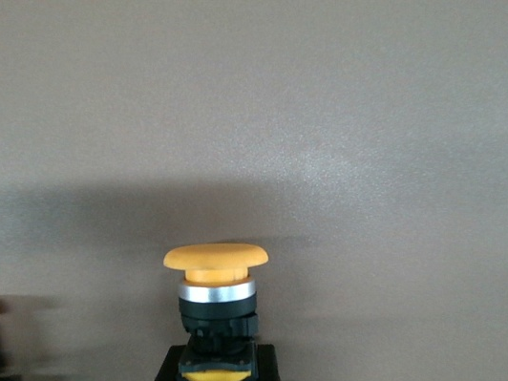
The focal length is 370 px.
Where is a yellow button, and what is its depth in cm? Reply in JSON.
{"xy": [217, 264], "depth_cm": 13.2}
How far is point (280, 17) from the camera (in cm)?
15.4
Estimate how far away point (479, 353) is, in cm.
17.3
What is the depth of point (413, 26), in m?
0.156
